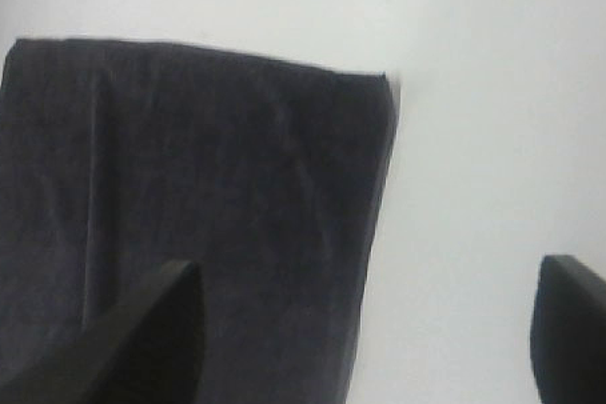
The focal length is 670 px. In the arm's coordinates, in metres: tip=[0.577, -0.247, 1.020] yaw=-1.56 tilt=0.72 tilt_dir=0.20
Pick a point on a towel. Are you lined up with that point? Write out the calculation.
Towel: at (192, 210)
Where the gripper would land if lowered vertically: (432, 352)
Offset right in the picture ≈ -0.158 m
Offset up in the picture ≈ 0.092 m
Picture right, in the arm's axes = (cos(yaw), sin(yaw)) = (cos(-1.56), sin(-1.56)) = (0.011, -1.000)
Picture up, in the arm's axes = (-sin(yaw), cos(yaw)) = (1.000, 0.011)
Move = offset right · picture right + offset up · picture up = -0.158 · (0.011, -1.000) + 0.092 · (1.000, 0.011) = (0.090, 0.159) m
Goal = tip + move = (0.577, -0.247) + (0.090, 0.159) = (0.667, -0.088) m
Distance to move = √(0.090² + 0.159²) = 0.183 m
Lined up (within 0.02 m)? 0.183 ≥ 0.02, so no
